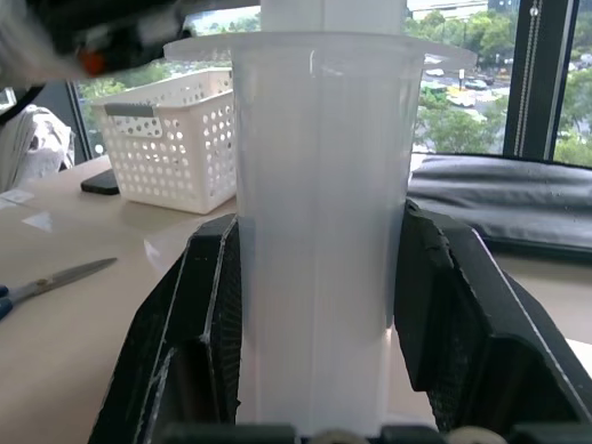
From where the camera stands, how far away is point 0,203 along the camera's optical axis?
0.595 meters

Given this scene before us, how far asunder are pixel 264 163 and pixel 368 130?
0.80 inches

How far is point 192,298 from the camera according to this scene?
0.068m

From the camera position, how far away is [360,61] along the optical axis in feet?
0.256

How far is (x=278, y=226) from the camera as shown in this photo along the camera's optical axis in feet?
0.288

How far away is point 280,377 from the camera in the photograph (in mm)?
97

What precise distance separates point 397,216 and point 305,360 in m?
0.035

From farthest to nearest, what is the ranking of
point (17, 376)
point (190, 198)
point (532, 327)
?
1. point (190, 198)
2. point (17, 376)
3. point (532, 327)

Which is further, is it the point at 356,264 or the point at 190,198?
the point at 190,198

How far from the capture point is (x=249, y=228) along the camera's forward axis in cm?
9.1

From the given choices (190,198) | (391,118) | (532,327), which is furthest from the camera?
(190,198)

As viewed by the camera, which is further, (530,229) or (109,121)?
(109,121)

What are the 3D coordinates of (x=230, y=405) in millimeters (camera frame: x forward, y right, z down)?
(72, -10, 29)

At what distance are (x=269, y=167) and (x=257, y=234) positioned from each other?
0.014 metres

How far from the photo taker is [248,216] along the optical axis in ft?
0.298

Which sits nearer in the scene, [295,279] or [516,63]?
[295,279]

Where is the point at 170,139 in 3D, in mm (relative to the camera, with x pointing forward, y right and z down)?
(470, -134, -88)

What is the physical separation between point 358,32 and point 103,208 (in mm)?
530

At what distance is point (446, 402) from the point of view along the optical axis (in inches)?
2.78

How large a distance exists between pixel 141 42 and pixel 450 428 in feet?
0.518

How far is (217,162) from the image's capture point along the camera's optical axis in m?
0.498

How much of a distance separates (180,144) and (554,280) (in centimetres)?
36.2

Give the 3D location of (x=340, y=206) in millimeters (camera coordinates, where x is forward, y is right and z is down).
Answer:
(85, 8, -3)
